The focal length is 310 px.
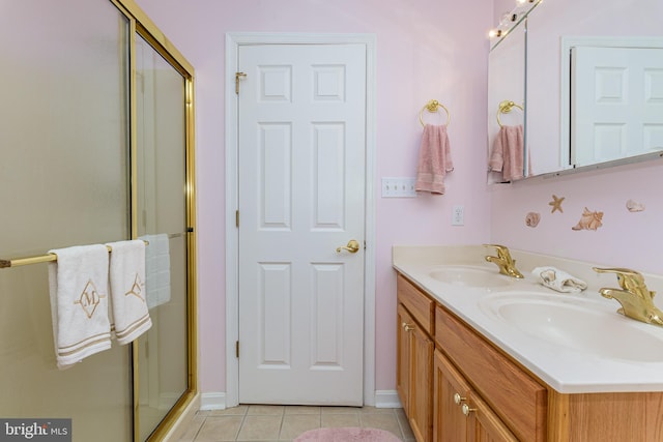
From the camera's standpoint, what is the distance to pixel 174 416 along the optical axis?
1617 millimetres

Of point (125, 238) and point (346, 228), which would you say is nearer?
point (125, 238)

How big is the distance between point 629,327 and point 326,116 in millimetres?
1573

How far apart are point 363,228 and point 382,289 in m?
0.39

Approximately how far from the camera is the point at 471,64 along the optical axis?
1856 mm

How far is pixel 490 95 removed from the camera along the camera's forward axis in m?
1.78

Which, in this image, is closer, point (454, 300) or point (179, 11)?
point (454, 300)

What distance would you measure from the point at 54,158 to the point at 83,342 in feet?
1.82

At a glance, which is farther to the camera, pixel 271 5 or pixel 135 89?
pixel 271 5

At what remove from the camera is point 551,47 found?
1329mm

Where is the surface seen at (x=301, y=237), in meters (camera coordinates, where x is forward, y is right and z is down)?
(1.84, -0.18, 0.10)

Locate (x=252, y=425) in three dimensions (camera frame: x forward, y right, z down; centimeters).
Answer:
(169, -43, 112)

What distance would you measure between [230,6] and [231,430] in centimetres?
239

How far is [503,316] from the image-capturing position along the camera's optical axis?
39.5 inches

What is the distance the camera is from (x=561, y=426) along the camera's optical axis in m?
0.57

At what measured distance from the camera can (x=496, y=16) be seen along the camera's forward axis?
71.9 inches

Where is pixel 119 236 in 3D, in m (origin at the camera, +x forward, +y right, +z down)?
(1.20, -0.82, 0.06)

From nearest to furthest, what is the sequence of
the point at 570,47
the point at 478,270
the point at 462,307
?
1. the point at 462,307
2. the point at 570,47
3. the point at 478,270

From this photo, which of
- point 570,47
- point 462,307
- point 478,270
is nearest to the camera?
point 462,307

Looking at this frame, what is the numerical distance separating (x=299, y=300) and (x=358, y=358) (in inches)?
19.5

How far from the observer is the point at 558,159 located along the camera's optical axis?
129 cm

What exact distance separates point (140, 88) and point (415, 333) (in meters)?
1.66

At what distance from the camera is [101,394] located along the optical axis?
112cm
